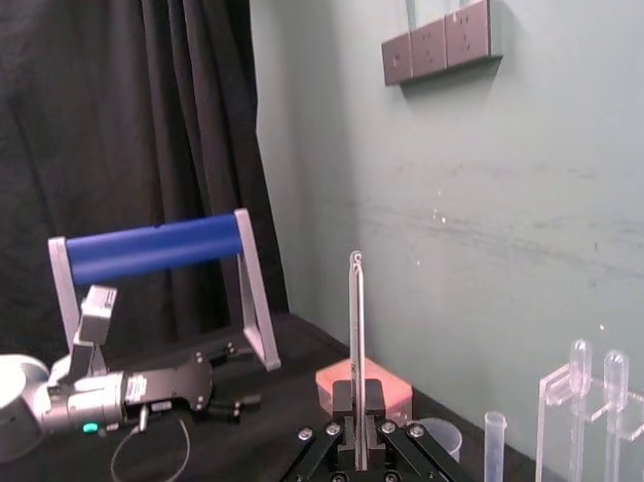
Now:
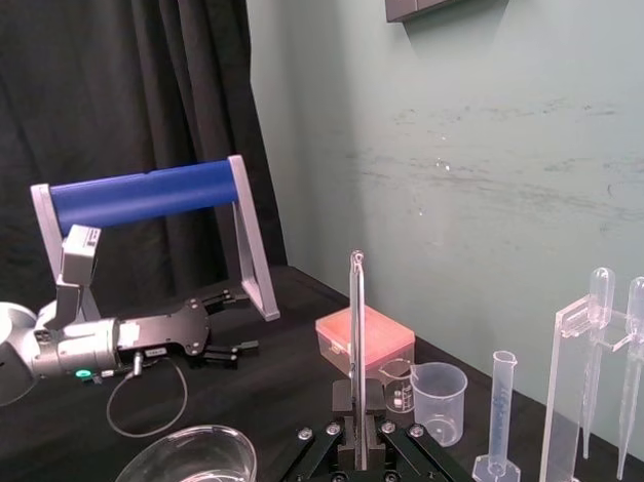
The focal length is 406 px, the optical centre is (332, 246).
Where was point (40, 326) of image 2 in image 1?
[53, 382]
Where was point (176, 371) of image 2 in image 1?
[179, 424]
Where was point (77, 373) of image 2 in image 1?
[84, 427]
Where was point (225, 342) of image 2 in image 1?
[227, 393]
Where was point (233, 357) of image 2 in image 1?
[236, 412]
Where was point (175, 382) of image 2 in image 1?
[177, 434]
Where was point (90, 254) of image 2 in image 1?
[107, 316]
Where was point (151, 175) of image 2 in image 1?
[161, 230]
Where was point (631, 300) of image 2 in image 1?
[606, 372]
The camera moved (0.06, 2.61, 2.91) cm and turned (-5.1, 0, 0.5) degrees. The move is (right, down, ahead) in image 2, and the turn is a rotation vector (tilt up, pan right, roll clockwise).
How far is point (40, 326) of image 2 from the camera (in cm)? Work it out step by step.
Same point in image 1: (53, 382)
Lens distortion: small
Corrected for the turn = (53, 382) rotated by (5.1, 0, -0.5) degrees = (61, 345)
Parallax in x = 61 - 40 = 21 px
Pixels from centre = 61 - 332 = -271 px
Depth = (focal length × move right - pixels from centre × move ahead) / parallax = (406 × 0.06 - (-271) × 2.91) / 21 = (24.36 - (-788.61)) / 21 = 812.97 / 21 = 38.7 cm
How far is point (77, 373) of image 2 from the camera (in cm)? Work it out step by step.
Same point in image 1: (84, 427)
Lens distortion: small
Corrected for the turn = (84, 427) rotated by (5.1, 0, -0.5) degrees = (94, 387)
Parallax in x = 94 - 77 = 17 px
Pixels from centre = 94 - 332 = -238 px
Depth = (focal length × move right - pixels from centre × move ahead) / parallax = (406 × 0.06 - (-238) × 2.91) / 17 = (24.36 - (-692.58)) / 17 = 716.94 / 17 = 42.2 cm
